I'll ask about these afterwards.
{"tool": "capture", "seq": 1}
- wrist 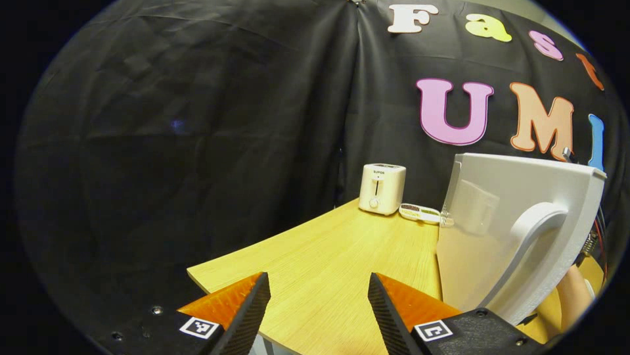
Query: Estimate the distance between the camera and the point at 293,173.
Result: 64.7 cm
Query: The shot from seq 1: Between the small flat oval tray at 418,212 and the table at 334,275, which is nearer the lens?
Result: The table
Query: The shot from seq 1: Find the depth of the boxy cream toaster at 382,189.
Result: 57.7 cm
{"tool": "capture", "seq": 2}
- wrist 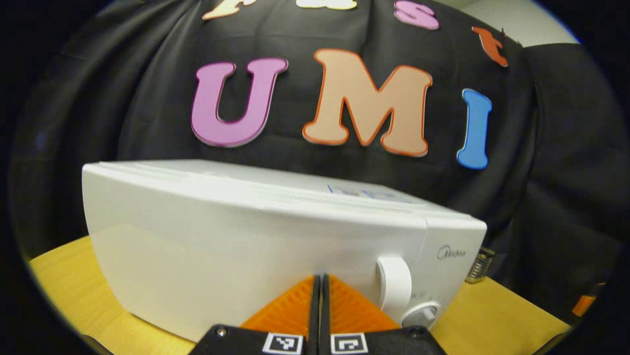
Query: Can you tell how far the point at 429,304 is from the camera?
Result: 14.0 cm
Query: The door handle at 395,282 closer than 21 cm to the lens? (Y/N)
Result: Y
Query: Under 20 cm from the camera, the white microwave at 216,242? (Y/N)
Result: Y
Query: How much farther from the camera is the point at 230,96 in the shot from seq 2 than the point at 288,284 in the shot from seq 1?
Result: 28.2 cm
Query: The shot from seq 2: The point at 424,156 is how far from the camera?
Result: 50.8 cm
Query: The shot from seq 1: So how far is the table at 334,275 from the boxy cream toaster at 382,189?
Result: 37.0 cm
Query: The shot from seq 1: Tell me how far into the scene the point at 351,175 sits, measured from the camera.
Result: 86.5 cm
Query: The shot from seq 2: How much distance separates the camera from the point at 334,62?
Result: 47.3 cm
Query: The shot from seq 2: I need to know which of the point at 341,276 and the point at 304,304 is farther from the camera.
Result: The point at 341,276
